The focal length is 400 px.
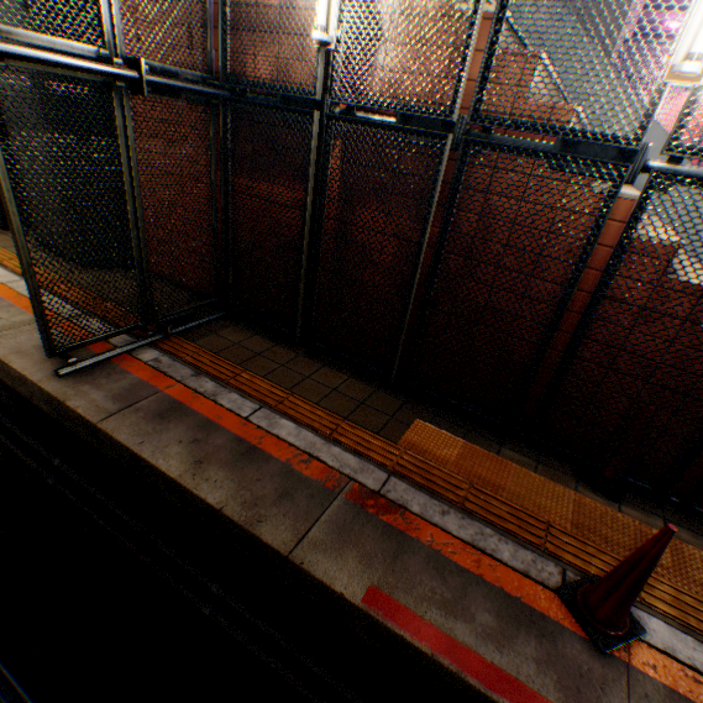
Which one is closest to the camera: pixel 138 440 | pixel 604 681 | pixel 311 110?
pixel 604 681

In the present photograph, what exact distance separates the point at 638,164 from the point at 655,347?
1405mm

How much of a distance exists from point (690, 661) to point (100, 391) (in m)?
4.77

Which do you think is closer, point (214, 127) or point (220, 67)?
point (220, 67)

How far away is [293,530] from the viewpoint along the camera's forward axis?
8.77 feet

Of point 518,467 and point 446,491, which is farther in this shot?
point 518,467

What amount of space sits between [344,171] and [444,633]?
3.65 m

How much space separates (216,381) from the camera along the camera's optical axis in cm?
402

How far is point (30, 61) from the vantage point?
9.16 ft

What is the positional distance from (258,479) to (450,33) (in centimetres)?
357

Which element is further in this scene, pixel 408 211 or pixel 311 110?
pixel 311 110

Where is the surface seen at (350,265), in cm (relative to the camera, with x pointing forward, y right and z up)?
(401, -1, 86)

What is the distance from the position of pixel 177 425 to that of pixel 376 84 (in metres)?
3.29

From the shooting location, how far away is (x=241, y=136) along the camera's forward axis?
446cm

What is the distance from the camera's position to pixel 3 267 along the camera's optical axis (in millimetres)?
5597

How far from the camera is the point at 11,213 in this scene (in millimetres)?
3149

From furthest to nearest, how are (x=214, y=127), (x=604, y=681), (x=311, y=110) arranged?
(x=214, y=127) → (x=311, y=110) → (x=604, y=681)

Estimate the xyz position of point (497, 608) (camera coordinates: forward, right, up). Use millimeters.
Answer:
(2400, 911, -1611)

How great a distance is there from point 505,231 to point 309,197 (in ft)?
6.26

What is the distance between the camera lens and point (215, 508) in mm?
2767

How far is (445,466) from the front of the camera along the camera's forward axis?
3.41 m

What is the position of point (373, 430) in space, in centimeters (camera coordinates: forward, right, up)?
(370, 21, -76)

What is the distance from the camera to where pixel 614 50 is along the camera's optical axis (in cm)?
904
